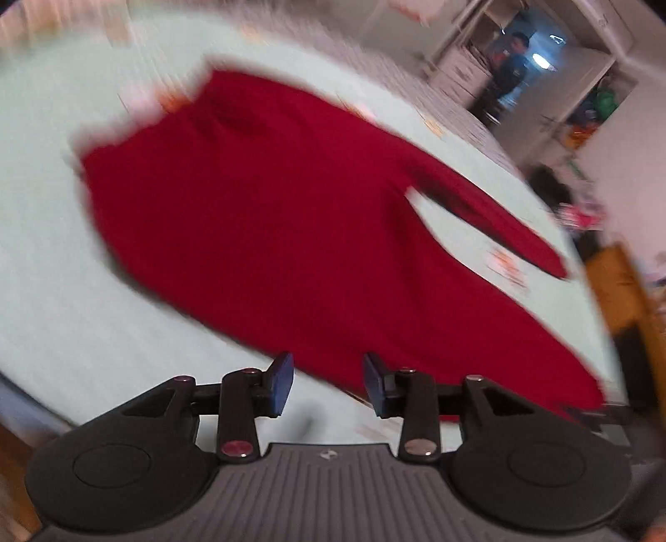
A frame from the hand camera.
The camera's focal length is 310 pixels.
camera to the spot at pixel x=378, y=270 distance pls 282 mm
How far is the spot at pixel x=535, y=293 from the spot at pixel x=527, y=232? 218 mm
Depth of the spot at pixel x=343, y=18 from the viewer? 1617 mm
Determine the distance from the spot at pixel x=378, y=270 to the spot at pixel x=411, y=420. 216 mm
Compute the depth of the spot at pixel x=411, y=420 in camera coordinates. 72 mm
